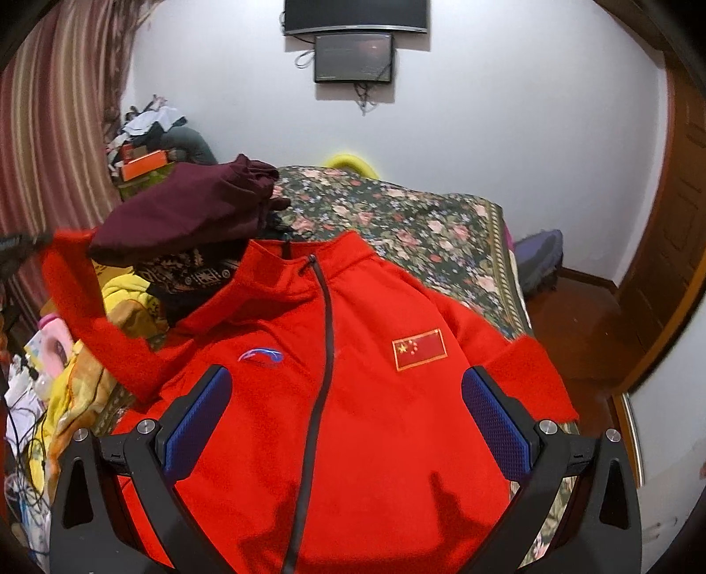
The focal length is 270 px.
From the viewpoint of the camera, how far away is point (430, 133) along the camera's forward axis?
1171 mm

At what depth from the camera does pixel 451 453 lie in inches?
7.39

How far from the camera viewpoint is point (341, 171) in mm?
797

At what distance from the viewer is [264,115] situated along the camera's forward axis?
125.1 centimetres

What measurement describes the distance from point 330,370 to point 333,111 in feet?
4.503

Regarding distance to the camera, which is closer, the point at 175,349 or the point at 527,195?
the point at 175,349

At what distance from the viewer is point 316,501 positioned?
0.170 meters

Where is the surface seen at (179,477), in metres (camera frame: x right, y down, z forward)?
(-0.051, 0.057, 0.059)

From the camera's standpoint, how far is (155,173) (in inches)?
44.58

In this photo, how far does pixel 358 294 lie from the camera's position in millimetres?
367

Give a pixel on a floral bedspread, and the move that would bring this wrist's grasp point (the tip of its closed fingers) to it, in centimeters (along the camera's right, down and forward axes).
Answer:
(441, 220), offset (25.8, -23.1, 54.6)

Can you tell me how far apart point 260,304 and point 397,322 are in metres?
0.185

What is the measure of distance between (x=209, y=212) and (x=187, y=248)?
0.060 m

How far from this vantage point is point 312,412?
0.254m

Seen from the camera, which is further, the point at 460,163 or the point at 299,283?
the point at 460,163

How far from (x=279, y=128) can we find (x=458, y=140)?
97.3 cm

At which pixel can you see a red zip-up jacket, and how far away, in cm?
(353,420), 23.8 cm

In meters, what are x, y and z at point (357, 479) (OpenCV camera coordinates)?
(0.011, 0.150, 0.185)

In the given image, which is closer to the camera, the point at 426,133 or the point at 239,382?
the point at 239,382
